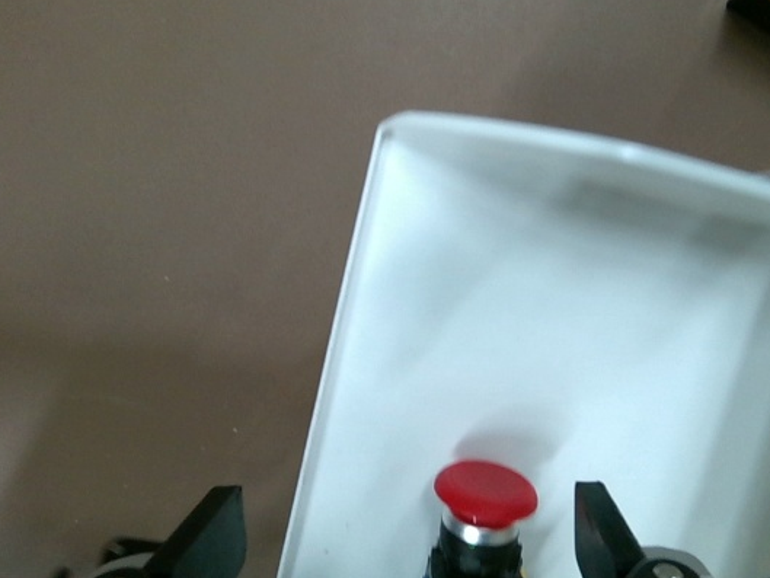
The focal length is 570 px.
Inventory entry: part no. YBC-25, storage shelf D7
Which direction and how far sideways to align the fingertips with the tiny red-capped push button near x=483, y=495 (cm)? Tell me briefly.
=> Looks like 2.5 cm right.
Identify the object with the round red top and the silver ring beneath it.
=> It looks like a push button with a red mushroom-shaped cap.
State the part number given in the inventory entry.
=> The part number is YBC-25.
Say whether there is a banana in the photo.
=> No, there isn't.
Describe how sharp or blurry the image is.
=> The image is somewhat blurry and soft, with little fine detail.
